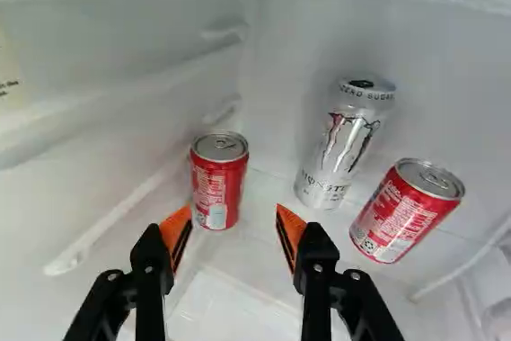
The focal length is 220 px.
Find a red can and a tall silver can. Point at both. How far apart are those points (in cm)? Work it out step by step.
Red can: pixel (418, 192), depth ≈ 17.6 cm
Tall silver can: pixel (360, 99), depth ≈ 19.2 cm
Offset across the image ≈ 9.1 cm
Depth offset = 19.2 - 17.6 = 1.6 cm
Total distance = √(offset across the image² + depth offset²) = √(9.1² + 1.6²) = 9.2 cm
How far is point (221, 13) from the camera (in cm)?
20.2
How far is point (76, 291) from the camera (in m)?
0.150
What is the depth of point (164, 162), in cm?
19.6
